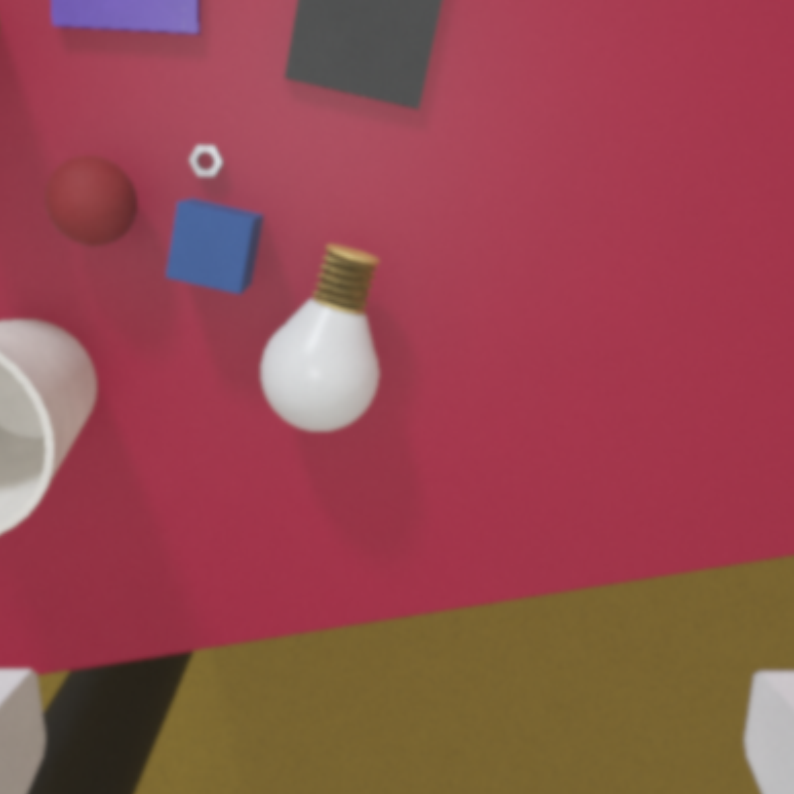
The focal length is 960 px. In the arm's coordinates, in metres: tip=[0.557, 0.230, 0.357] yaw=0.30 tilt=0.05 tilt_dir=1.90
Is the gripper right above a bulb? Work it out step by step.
Bulb: pixel (327, 349)
Where the gripper would land: (400, 284)
Offset right in the picture ≈ -0.032 m
Offset up in the picture ≈ -0.023 m
Picture right, in the arm's axes = (cos(yaw), sin(yaw)) = (cos(0.30), sin(0.30)) = (0.955, 0.296)
Picture up, in the arm's axes = (-sin(yaw), cos(yaw)) = (-0.296, 0.955)
Move = offset right · picture right + offset up · picture up = -0.032 · (0.955, 0.296) + (-0.023) · (-0.296, 0.955) = (-0.024, -0.031) m
Goal = tip + move = (0.557, 0.230) + (-0.024, -0.031) = (0.533, 0.199) m
Distance to move = √((-0.024)² + (-0.031)²) = 0.039 m
Lined up (within 0.02 m)? 0.039 ≥ 0.02, so no
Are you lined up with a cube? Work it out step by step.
Cube: pixel (214, 245)
Where the gripper would land: (400, 284)
Offset right in the picture ≈ -0.082 m
Offset up in the picture ≈ 0.022 m
Picture right, in the arm's axes = (cos(yaw), sin(yaw)) = (cos(0.30), sin(0.30)) = (0.955, 0.296)
Picture up, in the arm's axes = (-sin(yaw), cos(yaw)) = (-0.296, 0.955)
Move = offset right · picture right + offset up · picture up = -0.082 · (0.955, 0.296) + 0.022 · (-0.296, 0.955) = (-0.085, -0.003) m
Goal = tip + move = (0.557, 0.230) + (-0.085, -0.003) = (0.472, 0.227) m
Distance to move = √((-0.085)² + (-0.003)²) = 0.085 m
Lined up (within 0.02 m)? 0.085 ≥ 0.02, so no
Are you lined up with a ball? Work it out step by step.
Ball: pixel (91, 200)
Where the gripper would land: (400, 284)
Offset right in the picture ≈ -0.134 m
Offset up in the picture ≈ 0.041 m
Picture right, in the arm's axes = (cos(yaw), sin(yaw)) = (cos(0.30), sin(0.30)) = (0.955, 0.296)
Picture up, in the arm's axes = (-sin(yaw), cos(yaw)) = (-0.296, 0.955)
Move = offset right · picture right + offset up · picture up = -0.134 · (0.955, 0.296) + 0.041 · (-0.296, 0.955) = (-0.140, -0.001) m
Goal = tip + move = (0.557, 0.230) + (-0.140, -0.001) = (0.417, 0.229) m
Distance to move = √((-0.140)² + (-0.001)²) = 0.140 m
Lined up (within 0.02 m)? 0.140 ≥ 0.02, so no
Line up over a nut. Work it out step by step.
Nut: pixel (197, 167)
Where the gripper would land: (400, 284)
Offset right in the picture ≈ -0.093 m
Offset up in the picture ≈ 0.055 m
Picture right, in the arm's axes = (cos(yaw), sin(yaw)) = (cos(0.30), sin(0.30)) = (0.955, 0.296)
Picture up, in the arm's axes = (-sin(yaw), cos(yaw)) = (-0.296, 0.955)
Move = offset right · picture right + offset up · picture up = -0.093 · (0.955, 0.296) + 0.055 · (-0.296, 0.955) = (-0.105, 0.025) m
Goal = tip + move = (0.557, 0.230) + (-0.105, 0.025) = (0.452, 0.255) m
Distance to move = √((-0.105)² + 0.025²) = 0.108 m
Lined up to begin with (within 0.02 m)? 0.108 ≥ 0.02, so no
